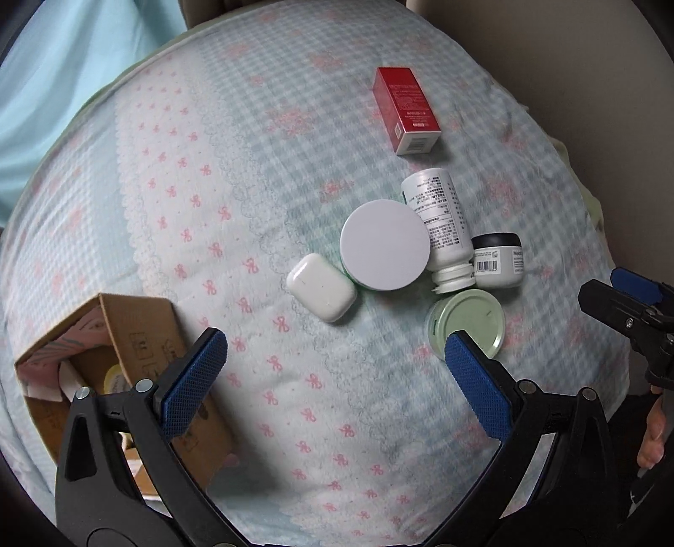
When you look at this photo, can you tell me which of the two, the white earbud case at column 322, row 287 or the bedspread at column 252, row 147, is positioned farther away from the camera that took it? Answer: bedspread
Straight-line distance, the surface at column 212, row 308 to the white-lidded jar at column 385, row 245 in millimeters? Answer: 173
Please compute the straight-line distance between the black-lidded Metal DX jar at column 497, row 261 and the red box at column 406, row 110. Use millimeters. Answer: 171
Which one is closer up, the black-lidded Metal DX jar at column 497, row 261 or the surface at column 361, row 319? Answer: black-lidded Metal DX jar at column 497, row 261
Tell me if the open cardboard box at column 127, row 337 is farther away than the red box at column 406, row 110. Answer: No.
